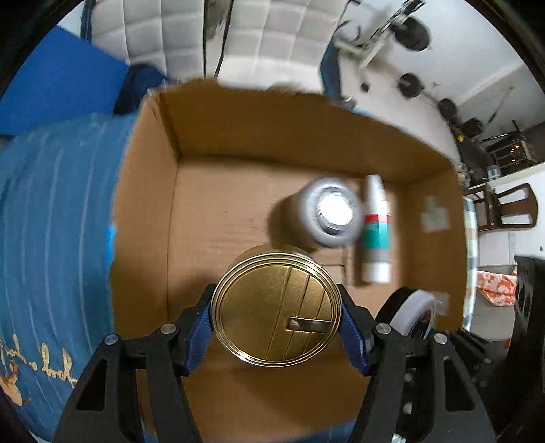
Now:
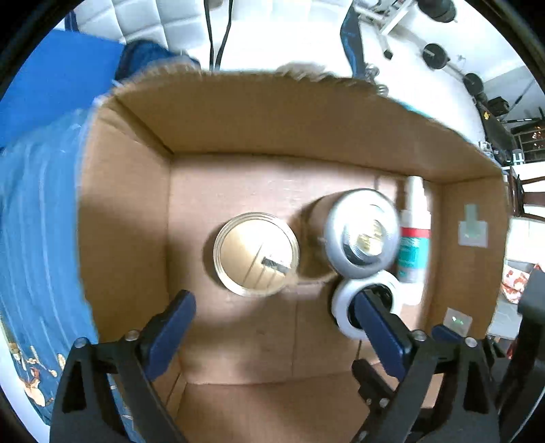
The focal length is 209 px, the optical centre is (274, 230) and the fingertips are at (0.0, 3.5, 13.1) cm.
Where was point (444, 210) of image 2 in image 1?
[405, 207]
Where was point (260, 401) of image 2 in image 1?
[250, 386]
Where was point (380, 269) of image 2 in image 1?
[347, 239]
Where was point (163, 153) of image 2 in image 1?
[176, 153]
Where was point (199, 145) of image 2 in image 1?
[205, 147]
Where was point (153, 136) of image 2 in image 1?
[174, 136]
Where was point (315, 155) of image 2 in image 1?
[292, 159]
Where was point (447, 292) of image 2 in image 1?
[415, 277]
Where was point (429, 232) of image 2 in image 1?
[390, 220]
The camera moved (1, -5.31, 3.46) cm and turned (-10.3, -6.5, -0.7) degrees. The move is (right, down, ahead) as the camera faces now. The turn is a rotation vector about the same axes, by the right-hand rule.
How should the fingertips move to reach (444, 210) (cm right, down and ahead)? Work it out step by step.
In image 1: (405, 207)
Lens distortion: significant, but it mostly cancels in the depth
With the camera's turn undone = (405, 207) rotated by (10.3, 6.5, 0.7) degrees = (447, 166)
Shift in y = 166 - 210 = -44 px
Pixels from centre = 166 - 230 = -64 px
Depth = (focal length * move down - pixels from centre * move ahead) / shift = (209 * (-5.31) - (-64) * 3.46) / (-44) = (-1109.79 - (-221.44)) / (-44) = -888.35 / (-44) = 20.2 cm
Right of the camera ≈ 21.7 cm
Down from the camera ≈ -2.6 cm
Offset = (right, down, depth) - fingertips = (21.7, -2.6, 20.2) - (0.0, 3.5, 13.1) = (21.7, -6.1, 7.1) cm
Between the fingers? no
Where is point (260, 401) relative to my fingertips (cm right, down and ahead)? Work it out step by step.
In image 1: (250, 386)
Lens distortion: too large to triangulate
Estimated depth ≈ 15.4 cm
Right of the camera ≈ -1.4 cm
Down from the camera ≈ 16.7 cm
Offset = (right, down, depth) - fingertips = (-1.4, 16.7, 15.4) - (0.0, 3.5, 13.1) = (-1.4, 13.2, 2.3) cm
Between the fingers? no
